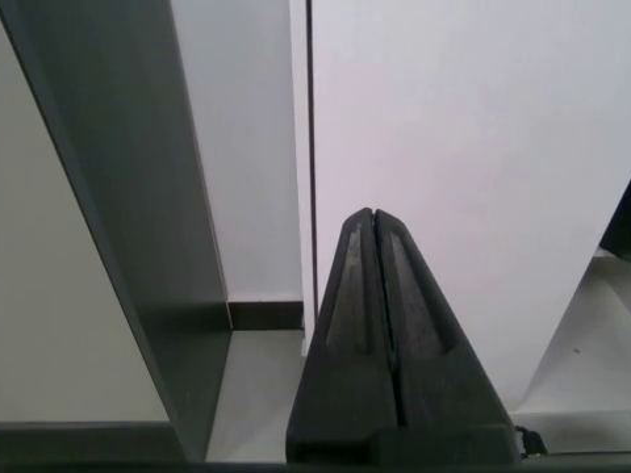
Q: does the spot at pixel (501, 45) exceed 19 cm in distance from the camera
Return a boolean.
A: True
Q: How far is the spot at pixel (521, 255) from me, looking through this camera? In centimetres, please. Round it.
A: About 34 cm.
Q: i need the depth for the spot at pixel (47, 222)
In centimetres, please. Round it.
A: About 32 cm.
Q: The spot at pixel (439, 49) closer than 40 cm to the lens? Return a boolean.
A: True
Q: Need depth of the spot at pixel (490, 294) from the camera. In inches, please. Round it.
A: About 14 in.
